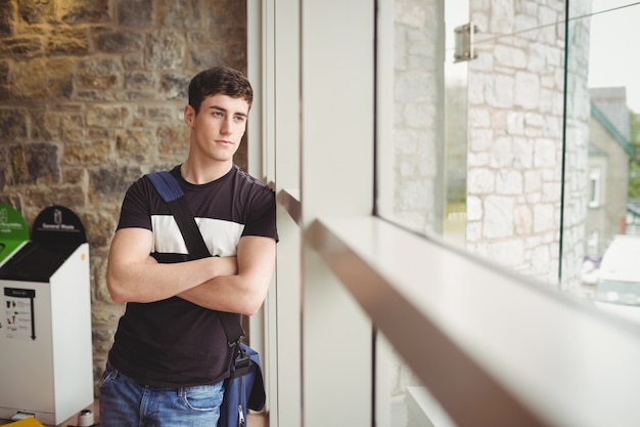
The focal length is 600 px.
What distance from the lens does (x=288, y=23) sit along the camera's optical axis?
239 cm

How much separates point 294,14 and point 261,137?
144 cm

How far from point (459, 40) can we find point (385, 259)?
0.89 ft

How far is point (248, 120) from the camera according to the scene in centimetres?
378

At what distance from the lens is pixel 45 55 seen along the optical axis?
4.18 meters

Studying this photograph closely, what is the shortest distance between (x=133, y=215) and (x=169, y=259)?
189 mm

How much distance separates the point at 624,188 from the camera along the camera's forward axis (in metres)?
0.35

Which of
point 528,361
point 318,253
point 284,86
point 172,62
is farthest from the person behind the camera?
point 172,62

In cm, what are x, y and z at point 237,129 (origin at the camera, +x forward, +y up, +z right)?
(212, 30, -29)

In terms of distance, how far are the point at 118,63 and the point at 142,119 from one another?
0.41 m

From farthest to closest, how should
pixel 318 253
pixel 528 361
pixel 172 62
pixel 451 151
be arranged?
pixel 172 62, pixel 318 253, pixel 451 151, pixel 528 361

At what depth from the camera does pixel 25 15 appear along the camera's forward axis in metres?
4.15

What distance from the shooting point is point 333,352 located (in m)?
1.12

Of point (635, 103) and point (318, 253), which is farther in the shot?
point (318, 253)

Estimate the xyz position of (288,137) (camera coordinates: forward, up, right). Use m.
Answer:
(2.35, 0.30, -0.12)

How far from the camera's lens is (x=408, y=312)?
1.52 feet

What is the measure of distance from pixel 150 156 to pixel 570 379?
4.17m

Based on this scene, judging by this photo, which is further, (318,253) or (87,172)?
(87,172)

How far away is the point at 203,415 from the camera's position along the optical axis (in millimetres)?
1925

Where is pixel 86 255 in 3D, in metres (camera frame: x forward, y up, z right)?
(4.16, -0.29, -1.63)

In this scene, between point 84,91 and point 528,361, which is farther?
point 84,91

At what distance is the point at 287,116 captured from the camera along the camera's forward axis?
239 centimetres

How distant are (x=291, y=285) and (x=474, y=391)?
232 centimetres
